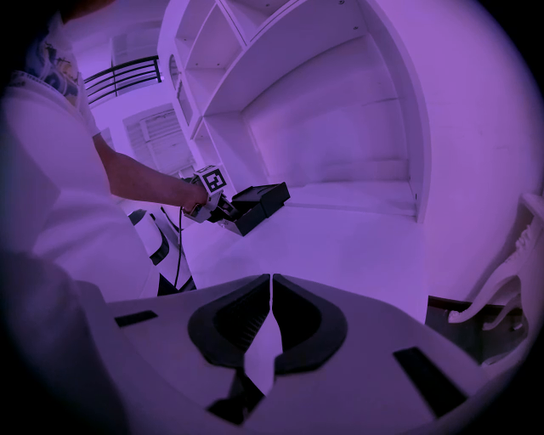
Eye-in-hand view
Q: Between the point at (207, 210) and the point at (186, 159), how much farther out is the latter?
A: 3594 millimetres
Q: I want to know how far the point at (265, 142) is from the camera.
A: 643 millimetres
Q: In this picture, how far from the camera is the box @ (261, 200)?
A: 427 millimetres
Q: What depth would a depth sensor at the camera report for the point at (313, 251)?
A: 246 millimetres
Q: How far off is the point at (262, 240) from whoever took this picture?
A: 344 millimetres
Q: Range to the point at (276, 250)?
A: 288 millimetres
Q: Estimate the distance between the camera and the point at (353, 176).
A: 438 millimetres
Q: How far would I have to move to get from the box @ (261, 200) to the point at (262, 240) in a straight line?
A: 145 millimetres
